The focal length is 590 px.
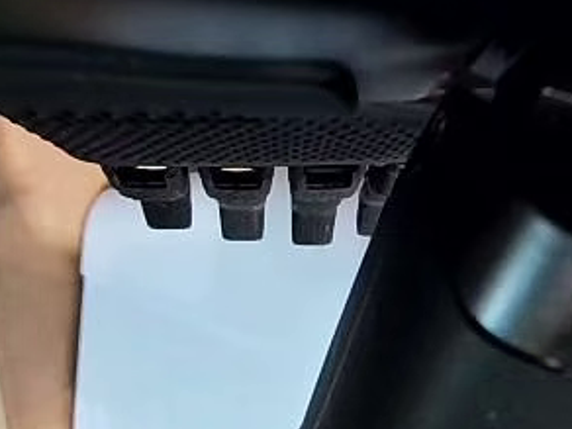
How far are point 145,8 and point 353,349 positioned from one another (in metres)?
0.040

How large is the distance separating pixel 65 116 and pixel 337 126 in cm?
3.4

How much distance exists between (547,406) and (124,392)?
1.333 feet

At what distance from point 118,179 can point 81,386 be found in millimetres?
403

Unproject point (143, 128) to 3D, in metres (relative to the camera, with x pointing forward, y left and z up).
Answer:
(0.079, 0.018, 0.011)

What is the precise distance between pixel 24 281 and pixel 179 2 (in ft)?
1.544

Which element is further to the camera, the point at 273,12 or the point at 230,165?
the point at 230,165

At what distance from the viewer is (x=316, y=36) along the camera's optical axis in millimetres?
56

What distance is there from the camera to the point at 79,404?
18.78 inches

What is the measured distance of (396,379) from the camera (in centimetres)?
6.1

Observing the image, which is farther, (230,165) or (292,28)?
(230,165)

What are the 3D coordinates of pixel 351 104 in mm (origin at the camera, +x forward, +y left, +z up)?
(62, -7, 11)

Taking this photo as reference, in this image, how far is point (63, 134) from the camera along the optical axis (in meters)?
0.081

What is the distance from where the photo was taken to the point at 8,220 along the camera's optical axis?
462mm

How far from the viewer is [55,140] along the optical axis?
82 mm

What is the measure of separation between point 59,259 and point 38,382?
107 millimetres

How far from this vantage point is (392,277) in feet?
0.205

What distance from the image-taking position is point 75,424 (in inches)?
18.78

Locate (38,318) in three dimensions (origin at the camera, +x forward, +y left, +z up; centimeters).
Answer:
(48.2, 20.4, -8.6)

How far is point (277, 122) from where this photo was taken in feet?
0.254
